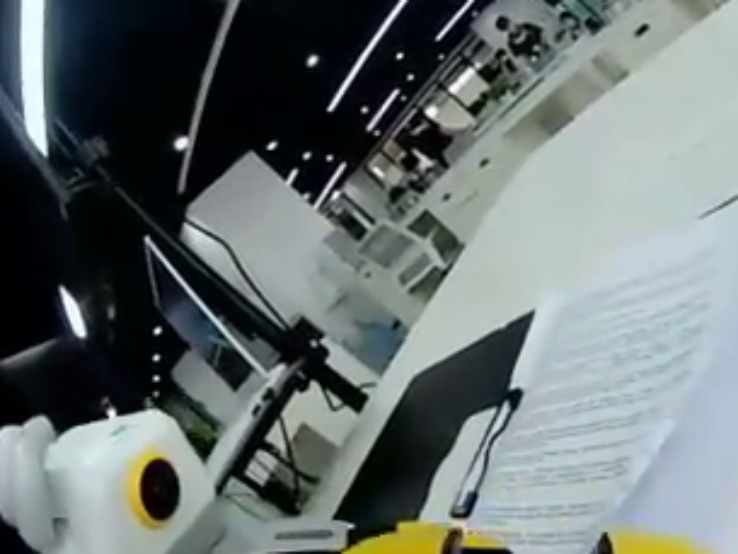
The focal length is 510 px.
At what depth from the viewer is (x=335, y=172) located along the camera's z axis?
5683mm

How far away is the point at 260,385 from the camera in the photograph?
65.3 cm

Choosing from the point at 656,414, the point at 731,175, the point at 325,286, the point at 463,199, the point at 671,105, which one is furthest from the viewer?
the point at 325,286

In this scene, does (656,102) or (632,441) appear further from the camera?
(656,102)

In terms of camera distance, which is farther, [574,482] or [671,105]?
[671,105]

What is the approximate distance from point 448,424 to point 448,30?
5.93 meters

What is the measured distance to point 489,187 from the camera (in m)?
2.71

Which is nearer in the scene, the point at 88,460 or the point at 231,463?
the point at 88,460

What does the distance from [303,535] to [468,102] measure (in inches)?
218.69

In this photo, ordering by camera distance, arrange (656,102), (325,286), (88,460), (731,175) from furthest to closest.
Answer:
(325,286) > (656,102) > (731,175) > (88,460)

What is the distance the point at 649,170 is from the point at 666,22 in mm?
1911

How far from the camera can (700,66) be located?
0.53 meters

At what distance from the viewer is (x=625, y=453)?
0.614 feet

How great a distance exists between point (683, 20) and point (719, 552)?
2.31 m

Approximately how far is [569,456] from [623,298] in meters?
0.12

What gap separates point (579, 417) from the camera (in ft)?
0.78

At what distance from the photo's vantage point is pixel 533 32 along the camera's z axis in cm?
493.4

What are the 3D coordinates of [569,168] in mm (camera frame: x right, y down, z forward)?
(294, -168, 714)

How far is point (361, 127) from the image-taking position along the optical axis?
570.6cm

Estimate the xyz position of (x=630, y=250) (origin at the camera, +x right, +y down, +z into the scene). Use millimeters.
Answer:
(192, -22, 343)

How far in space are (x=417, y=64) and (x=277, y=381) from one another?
18.438 feet

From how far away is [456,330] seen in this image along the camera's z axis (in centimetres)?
59.7

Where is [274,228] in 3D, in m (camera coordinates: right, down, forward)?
(-0.916, -0.460, 4.843)
